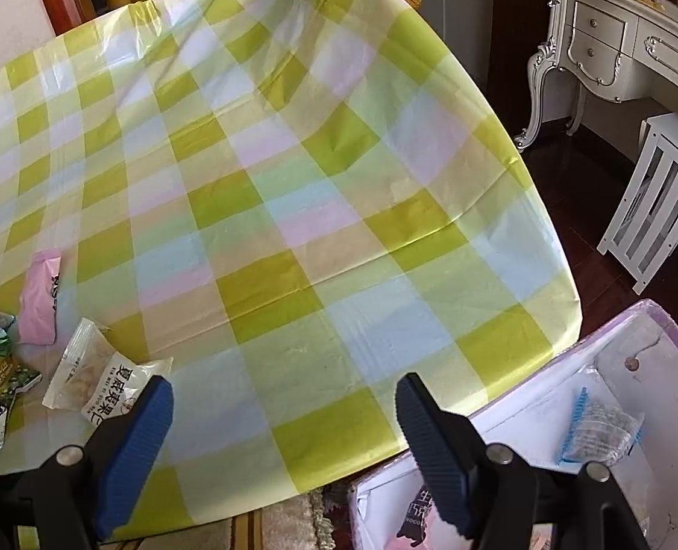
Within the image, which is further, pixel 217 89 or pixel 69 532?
pixel 217 89

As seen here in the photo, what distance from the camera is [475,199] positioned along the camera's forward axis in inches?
9.94

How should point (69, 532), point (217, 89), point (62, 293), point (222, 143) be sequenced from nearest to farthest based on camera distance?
point (69, 532) → point (62, 293) → point (222, 143) → point (217, 89)

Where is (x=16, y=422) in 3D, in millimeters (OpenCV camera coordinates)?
(-221, 104, 171)

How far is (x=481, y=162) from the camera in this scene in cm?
24.3

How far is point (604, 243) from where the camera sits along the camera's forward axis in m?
0.994

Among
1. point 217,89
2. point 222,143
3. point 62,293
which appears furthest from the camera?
point 217,89

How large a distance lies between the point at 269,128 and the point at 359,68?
0.108 metres

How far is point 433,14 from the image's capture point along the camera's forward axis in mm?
1638

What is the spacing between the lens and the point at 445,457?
79mm

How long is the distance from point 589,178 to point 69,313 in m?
1.728

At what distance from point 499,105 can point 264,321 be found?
5.469ft

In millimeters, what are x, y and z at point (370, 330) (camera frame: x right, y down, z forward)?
(18, 32, 214)

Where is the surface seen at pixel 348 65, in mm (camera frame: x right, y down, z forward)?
(14, -189, 298)

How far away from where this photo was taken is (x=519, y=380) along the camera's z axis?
0.199 meters

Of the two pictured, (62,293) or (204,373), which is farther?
(62,293)

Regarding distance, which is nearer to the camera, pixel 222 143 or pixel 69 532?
pixel 69 532

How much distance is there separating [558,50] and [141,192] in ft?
4.538

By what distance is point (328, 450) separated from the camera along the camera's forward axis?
17.2 cm

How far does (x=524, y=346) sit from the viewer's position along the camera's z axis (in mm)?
203

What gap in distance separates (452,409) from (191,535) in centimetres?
15.3

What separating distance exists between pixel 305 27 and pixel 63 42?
40.0cm

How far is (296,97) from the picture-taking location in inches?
13.37
